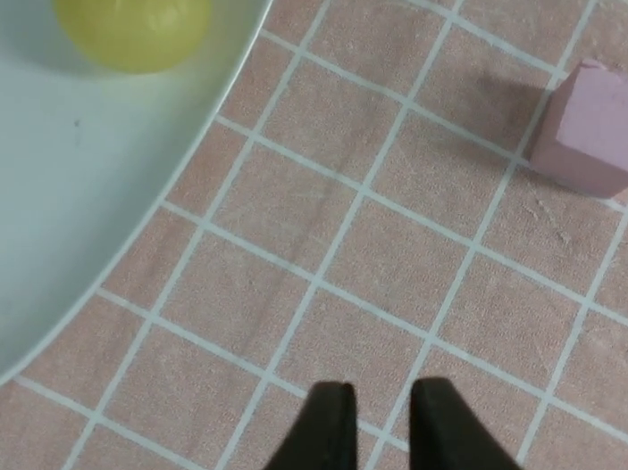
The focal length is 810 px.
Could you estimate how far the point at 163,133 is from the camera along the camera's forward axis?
31.6 centimetres

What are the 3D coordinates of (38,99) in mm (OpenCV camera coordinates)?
(-107, -53, 322)

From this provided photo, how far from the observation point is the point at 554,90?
0.319 m

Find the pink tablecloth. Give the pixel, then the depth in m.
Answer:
(382,252), 0.316 m

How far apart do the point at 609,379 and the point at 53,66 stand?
248 mm

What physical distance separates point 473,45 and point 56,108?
16.9 cm

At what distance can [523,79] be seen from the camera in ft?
1.084

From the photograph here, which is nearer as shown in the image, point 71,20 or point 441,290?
point 71,20

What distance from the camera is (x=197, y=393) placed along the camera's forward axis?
30.7cm

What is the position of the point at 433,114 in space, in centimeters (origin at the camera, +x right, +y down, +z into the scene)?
(4.9, -4.9, 32.7)

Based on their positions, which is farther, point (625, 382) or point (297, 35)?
point (297, 35)

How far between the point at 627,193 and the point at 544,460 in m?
0.111

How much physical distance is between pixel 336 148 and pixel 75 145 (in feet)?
0.332

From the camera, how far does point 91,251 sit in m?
0.309

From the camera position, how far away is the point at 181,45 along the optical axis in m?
0.293

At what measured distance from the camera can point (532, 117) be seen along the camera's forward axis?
328mm

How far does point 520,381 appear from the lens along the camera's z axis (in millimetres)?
307
